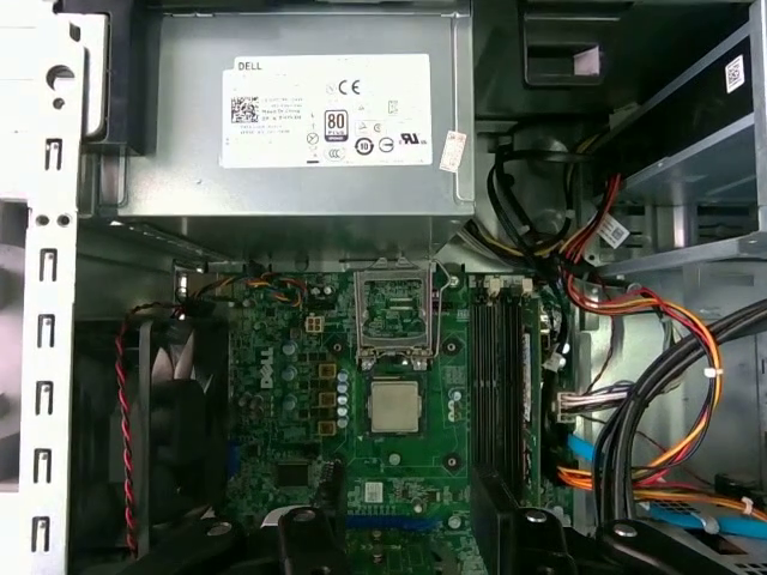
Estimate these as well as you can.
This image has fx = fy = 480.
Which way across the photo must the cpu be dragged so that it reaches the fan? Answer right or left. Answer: left
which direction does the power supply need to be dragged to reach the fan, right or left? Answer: left
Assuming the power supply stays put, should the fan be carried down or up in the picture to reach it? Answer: up
